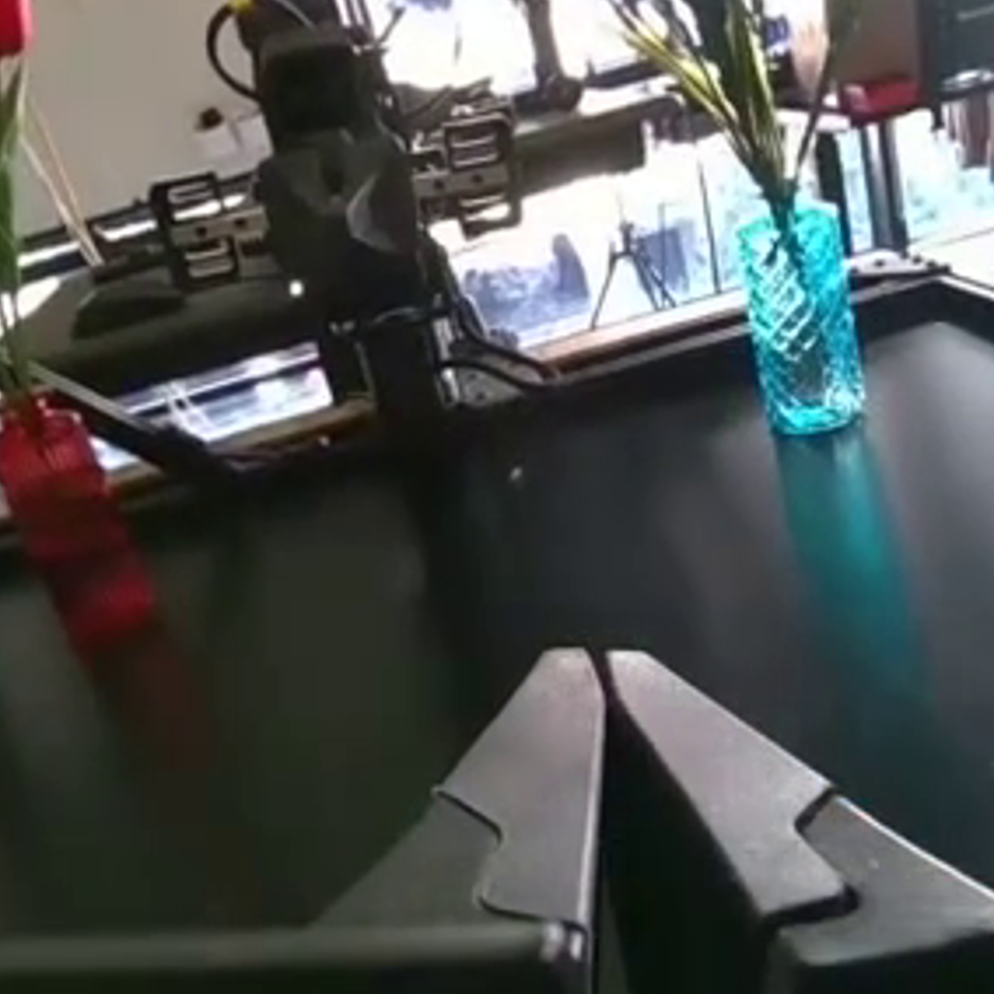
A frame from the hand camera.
Would pushing the blue vase at pixel (792, 281) to the left, as seen from the camera, move it toward the red vase at pixel (47, 470)? Answer: yes
To set a cup down as far from the blue vase at pixel (792, 281) as possible, which side of the image should it go on, left or right? Answer: left
Would tapping the red vase at pixel (47, 470) from the right move it closer to the middle of the image? Answer: no
